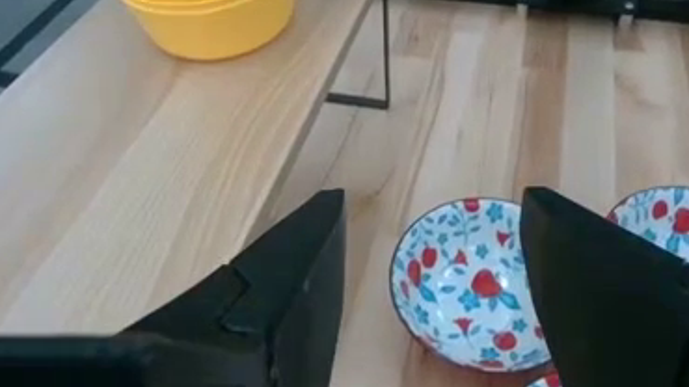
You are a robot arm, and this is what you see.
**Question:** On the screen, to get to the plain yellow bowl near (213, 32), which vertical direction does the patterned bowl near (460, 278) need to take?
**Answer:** up

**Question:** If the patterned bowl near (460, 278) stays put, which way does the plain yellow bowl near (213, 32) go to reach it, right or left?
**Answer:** right

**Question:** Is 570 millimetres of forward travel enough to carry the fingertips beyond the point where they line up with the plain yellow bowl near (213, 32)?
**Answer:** yes

